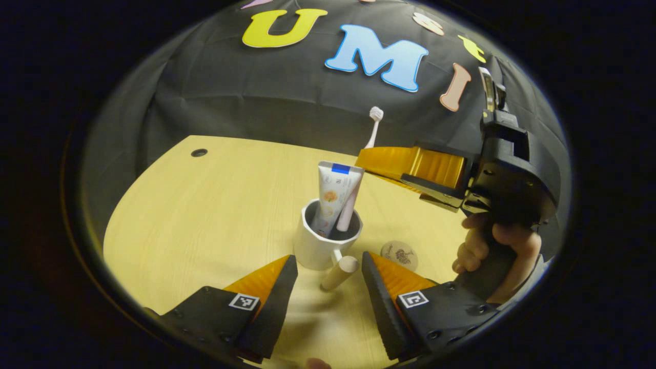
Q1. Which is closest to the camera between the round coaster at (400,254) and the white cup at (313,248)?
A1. The white cup.

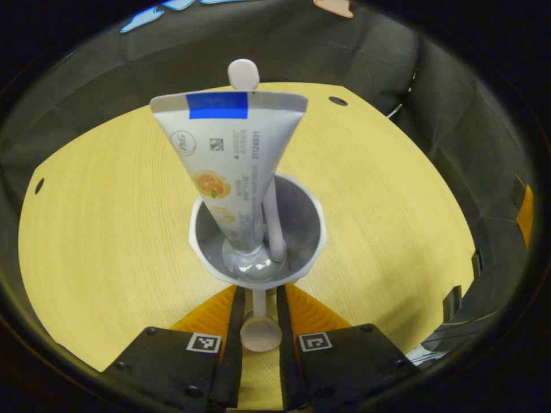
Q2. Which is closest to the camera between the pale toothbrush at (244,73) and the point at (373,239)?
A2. The pale toothbrush at (244,73).

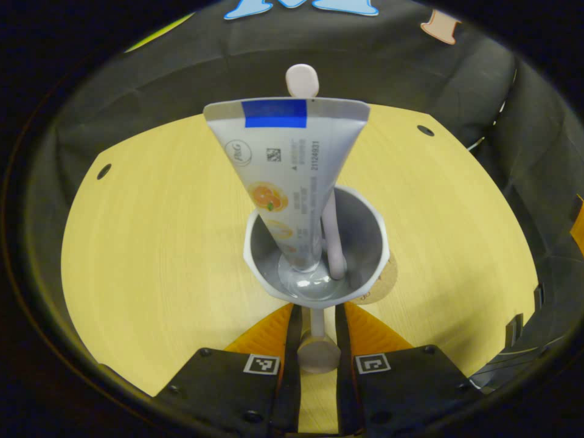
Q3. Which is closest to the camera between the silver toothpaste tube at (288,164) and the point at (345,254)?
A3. The silver toothpaste tube at (288,164).

